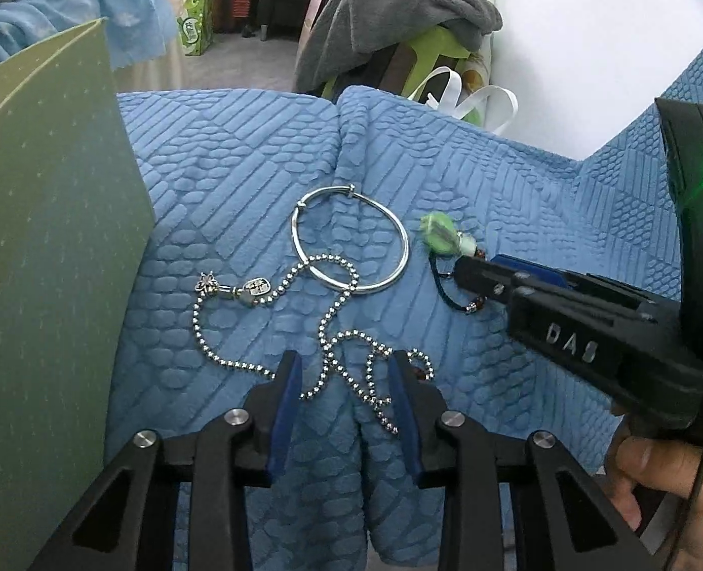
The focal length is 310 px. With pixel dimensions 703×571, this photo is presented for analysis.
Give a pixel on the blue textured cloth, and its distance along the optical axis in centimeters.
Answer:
(500, 189), 24.5 centimeters

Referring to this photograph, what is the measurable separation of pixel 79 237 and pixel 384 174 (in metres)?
0.178

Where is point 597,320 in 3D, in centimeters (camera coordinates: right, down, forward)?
(7.6, 1.1, 7.3)

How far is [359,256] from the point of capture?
0.525ft

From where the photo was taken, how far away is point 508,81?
581 mm

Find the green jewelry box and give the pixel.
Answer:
(39, 275)

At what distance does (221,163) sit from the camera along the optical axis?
16.8cm

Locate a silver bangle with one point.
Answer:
(350,239)

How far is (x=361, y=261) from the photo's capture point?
15.9 centimetres

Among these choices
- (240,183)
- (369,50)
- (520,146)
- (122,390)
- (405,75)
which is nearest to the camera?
(122,390)

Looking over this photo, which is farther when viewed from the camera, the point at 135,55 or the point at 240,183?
the point at 135,55

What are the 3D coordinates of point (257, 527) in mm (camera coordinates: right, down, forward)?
(-37, 97, 92)

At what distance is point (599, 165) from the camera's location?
293 millimetres

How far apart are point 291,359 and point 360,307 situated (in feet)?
0.160

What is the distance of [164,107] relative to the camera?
0.182m

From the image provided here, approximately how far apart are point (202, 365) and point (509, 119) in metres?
0.581

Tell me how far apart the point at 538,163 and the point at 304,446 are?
15.17 inches

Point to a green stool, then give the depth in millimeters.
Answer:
(435,48), 473 millimeters

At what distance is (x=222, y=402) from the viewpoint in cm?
11.4

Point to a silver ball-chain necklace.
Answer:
(328, 349)

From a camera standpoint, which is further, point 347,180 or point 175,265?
point 347,180

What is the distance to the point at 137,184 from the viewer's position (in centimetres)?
10.8
